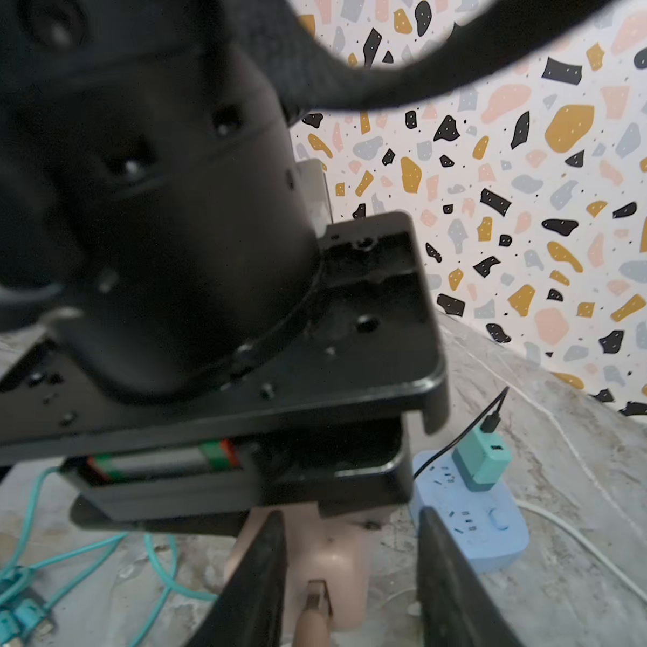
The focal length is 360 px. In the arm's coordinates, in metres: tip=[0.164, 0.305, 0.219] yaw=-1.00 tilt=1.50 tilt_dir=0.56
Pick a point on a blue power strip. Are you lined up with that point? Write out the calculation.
Blue power strip: at (482, 517)
Going straight down, the gripper lands at: (356, 528)
Error right in the image ~ 0.155 m
Error up in the image ~ 0.137 m
Image right, in the arm's axes = (cos(yaw), sin(yaw)) = (cos(-1.00), sin(-1.00)) = (0.540, -0.841)
Image up, in the arm's axes = (-sin(yaw), cos(yaw)) = (0.841, 0.540)
Move = error right * image right + error up * image up = 0.155 * (0.540, -0.841) + 0.137 * (0.841, 0.540) = (0.199, -0.056) m
New position = tip + move = (0.164, 0.305) + (0.199, -0.056) = (0.363, 0.249) m
Length of the move = sqrt(0.199**2 + (-0.056)**2) = 0.207 m
Lined up (within 0.02 m)? 0.207 >= 0.02, so no
